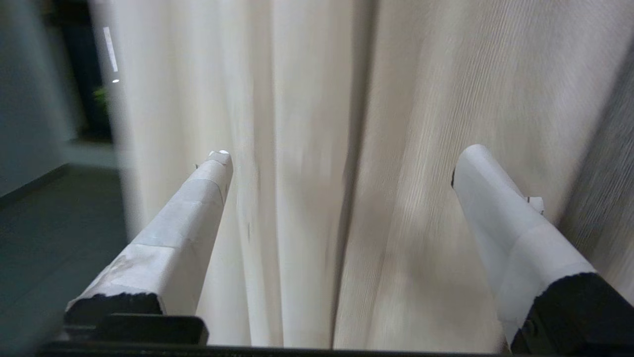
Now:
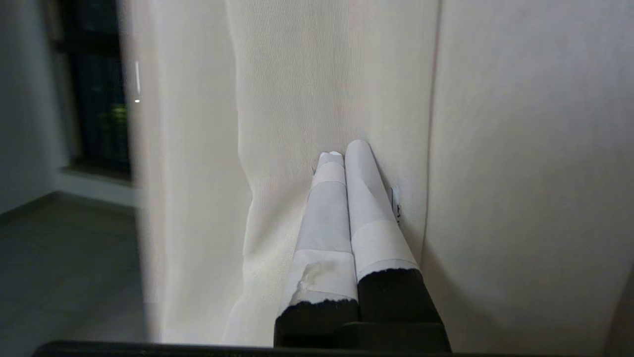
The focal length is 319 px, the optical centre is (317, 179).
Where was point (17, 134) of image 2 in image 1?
[25, 109]
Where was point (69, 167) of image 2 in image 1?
[77, 139]
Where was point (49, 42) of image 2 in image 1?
[41, 16]
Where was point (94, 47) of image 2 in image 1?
[86, 19]
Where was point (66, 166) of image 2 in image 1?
[74, 138]
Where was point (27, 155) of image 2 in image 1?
[37, 130]
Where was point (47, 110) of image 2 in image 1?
[49, 85]
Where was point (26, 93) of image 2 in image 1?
[27, 69]
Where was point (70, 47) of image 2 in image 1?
[62, 21]
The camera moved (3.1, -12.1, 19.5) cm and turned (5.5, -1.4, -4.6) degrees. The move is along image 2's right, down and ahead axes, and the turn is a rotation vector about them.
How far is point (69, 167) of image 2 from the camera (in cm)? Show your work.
In image 1: (77, 139)
Lens distortion: small
Without the rotation = (77, 139) rotated by (-5.5, 1.4, 4.6) degrees = (94, 152)
Shift in x = 94 - 69 = 25 px
Pixels from centre = 94 - 317 = -223 px
Depth = (focal length × move right - pixels from centre × move ahead) / shift = (319 × 3.1 - (-223) × 19.5) / 25 = (988.9 - (-4348.5)) / 25 = 5337.4 / 25 = 213.5 cm
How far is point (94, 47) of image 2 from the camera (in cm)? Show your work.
In image 1: (86, 19)
Lens distortion: small
Without the rotation = (86, 19) rotated by (-5.5, 1.4, 4.6) degrees = (119, 42)
Shift in x = 119 - 94 = 25 px
Pixels from centre = 119 - 317 = -198 px
Depth = (focal length × move right - pixels from centre × move ahead) / shift = (319 × 3.1 - (-198) × 19.5) / 25 = (988.9 - (-3861)) / 25 = 4849.9 / 25 = 194.0 cm
